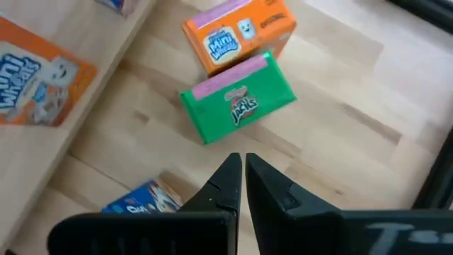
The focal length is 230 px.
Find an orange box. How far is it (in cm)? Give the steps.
Pixel: (245, 25)
Endpoints: (193, 45), (293, 17)
Apparent span = sqrt((293 - 193)^2 + (45 - 17)^2) = 104 px
Real span ≈ 7.2 cm
Depth = focal length * real span / apparent span = 230 * 7.2 / 104 = 15.9 cm
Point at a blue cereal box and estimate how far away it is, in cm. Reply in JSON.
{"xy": [153, 199], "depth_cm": 21.7}
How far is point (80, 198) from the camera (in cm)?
27.8
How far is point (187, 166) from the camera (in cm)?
27.7
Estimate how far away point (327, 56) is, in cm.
28.3
